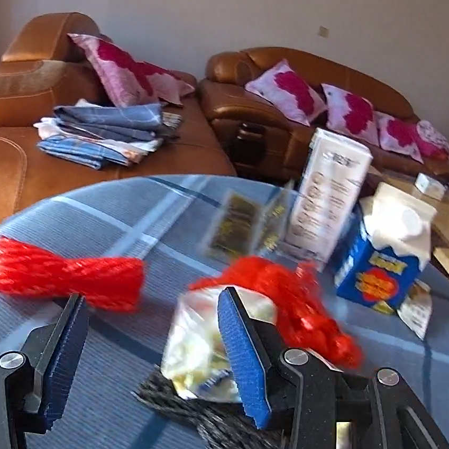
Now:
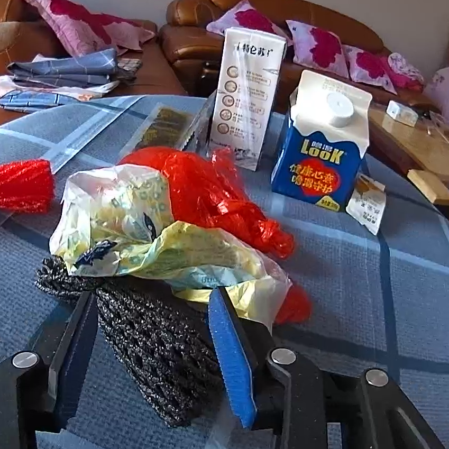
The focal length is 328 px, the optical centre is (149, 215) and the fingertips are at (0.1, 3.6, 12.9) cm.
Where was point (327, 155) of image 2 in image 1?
[391, 266]
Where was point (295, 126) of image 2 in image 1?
[370, 240]
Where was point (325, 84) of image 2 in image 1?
[398, 198]
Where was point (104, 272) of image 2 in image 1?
[219, 398]
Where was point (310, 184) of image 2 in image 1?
[370, 290]
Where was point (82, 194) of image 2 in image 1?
[195, 316]
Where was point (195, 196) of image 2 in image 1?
[282, 310]
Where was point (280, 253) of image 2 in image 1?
[350, 365]
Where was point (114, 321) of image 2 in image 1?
[224, 442]
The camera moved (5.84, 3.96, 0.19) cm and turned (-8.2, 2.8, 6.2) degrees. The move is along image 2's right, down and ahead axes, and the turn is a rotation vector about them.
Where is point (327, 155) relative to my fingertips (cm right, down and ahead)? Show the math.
In image 1: (391, 266)
Lens distortion: too large to triangulate
Estimated depth: about 24.4 cm
Right of the camera: about 15.0 cm
Down from the camera: about -5.1 cm
Offset = (right, down, depth) - fingertips = (15.0, -5.1, 24.4) - (0.1, 3.6, 12.9) = (14.9, -8.7, 11.5) cm
Between the fingers? no
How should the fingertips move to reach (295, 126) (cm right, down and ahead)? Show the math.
In image 1: (370, 240)
Lens distortion: too large to triangulate
Estimated depth: about 23.9 cm
Right of the camera: about 11.8 cm
Down from the camera: about -7.3 cm
Offset = (right, down, depth) - fingertips = (11.8, -7.3, 23.9) - (0.1, 3.6, 12.9) = (11.7, -10.9, 11.0) cm
Between the fingers? no
